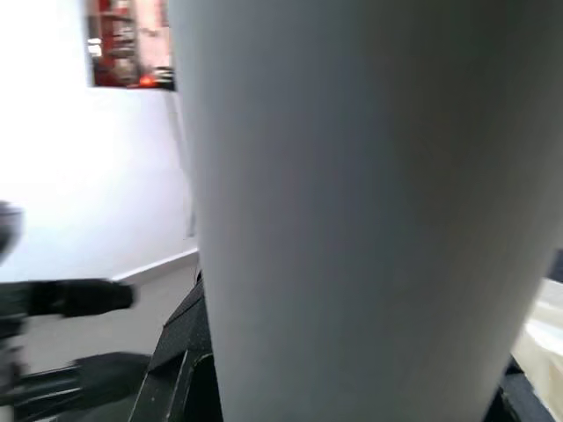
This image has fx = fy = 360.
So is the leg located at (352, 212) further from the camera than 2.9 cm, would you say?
yes
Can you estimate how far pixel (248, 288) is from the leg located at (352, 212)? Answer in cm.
~2.1 cm
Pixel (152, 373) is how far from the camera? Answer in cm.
About 6.8 cm.
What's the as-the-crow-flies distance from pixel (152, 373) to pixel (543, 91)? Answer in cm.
Looks like 8.0 cm.
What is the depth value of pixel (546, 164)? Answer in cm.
About 5.4 cm.
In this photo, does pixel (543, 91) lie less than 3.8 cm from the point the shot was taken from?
no
